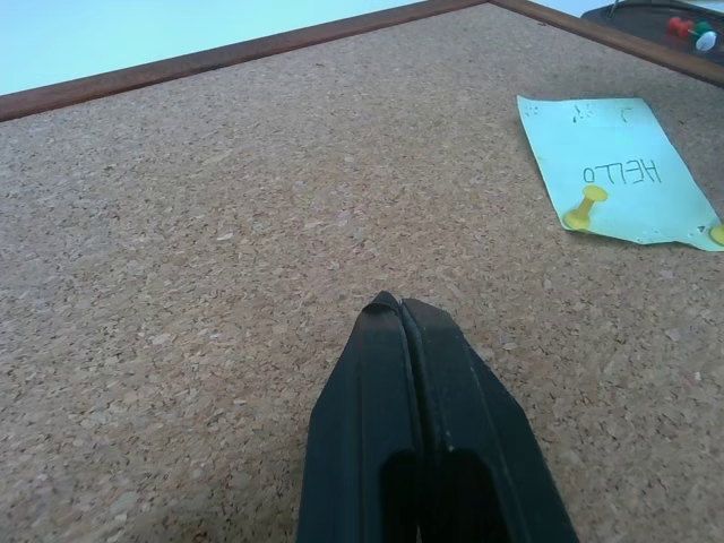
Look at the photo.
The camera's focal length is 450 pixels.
**What's the straight distance from the surface at (x=263, y=292) over to the surface at (x=270, y=274)?**
0.7 cm

**Where along the depth axis is the yellow pin near (x=584, y=209), counting from the camera?**
13.8 cm

**I want to know how far the surface at (x=75, y=244) is from the yellow pin near (x=584, y=209).**
15.1 cm

**Tell me the distance between the camera and the surface at (x=644, y=354).**
10.6 cm

**Depth of the surface at (x=270, y=274) from the viewer?**
12.0 cm

**How far back from the lens is the surface at (x=115, y=132)?**
16.7 cm

**Which is nearer to the camera, would you say: the surface at (x=147, y=510) or the surface at (x=263, y=292)?**
the surface at (x=147, y=510)

**Let me know the depth of the surface at (x=55, y=483).**
8.3 cm

